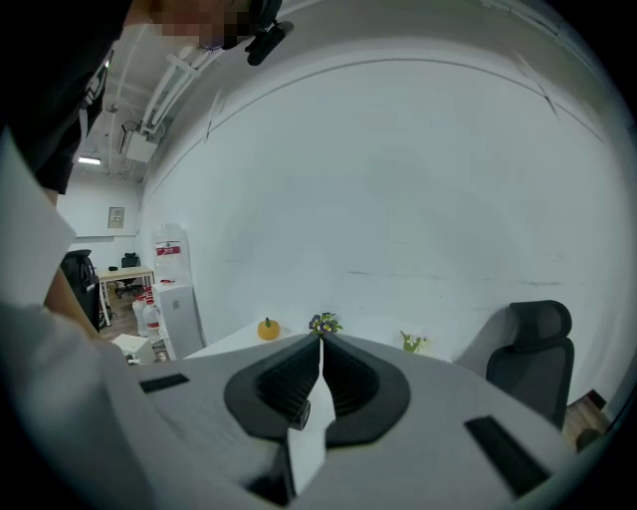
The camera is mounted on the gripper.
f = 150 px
**Question:** Need depth of the surface at (353,149) from the camera. A rough figure will do. Reply in plain English.
**Answer:** 51cm from the camera.

**Question:** How far do you reckon the surface at (250,209) is from the surface at (293,127)? A rough figure will do. Reply in plain English.
**Answer:** ~47cm

**Question:** How much distance separates the camera from the surface at (213,170)? A rough figure will do. Reply in plain English.
**Answer:** 87cm or so.

**Question:** Depth of the surface at (415,133) from the viewer? A rough figure will do. Reply in plain English.
**Answer:** 41cm from the camera.

